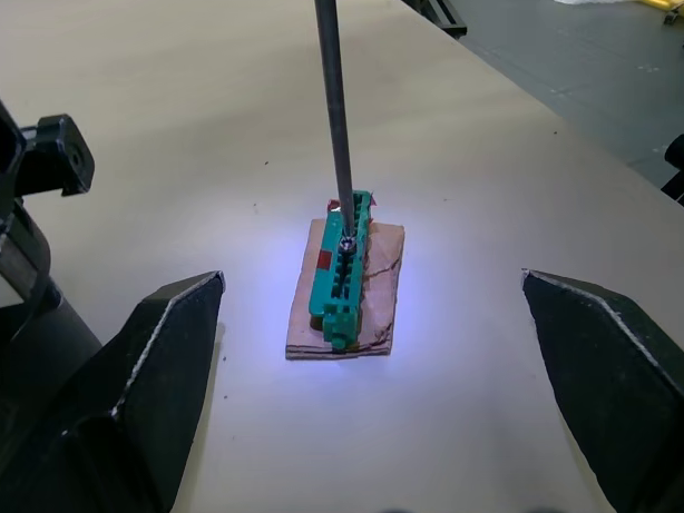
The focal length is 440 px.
**distance camera the green block at column 347, row 268**
11.4 cm

**distance camera the spot at pixel column 226, row 460**
9.6 cm

**distance camera the spot at pixel column 323, row 305**
10.7 cm

**distance camera the spot at pixel column 430, row 50**
25.7 cm

**distance camera the spot at pixel column 519, row 482**
8.8 cm

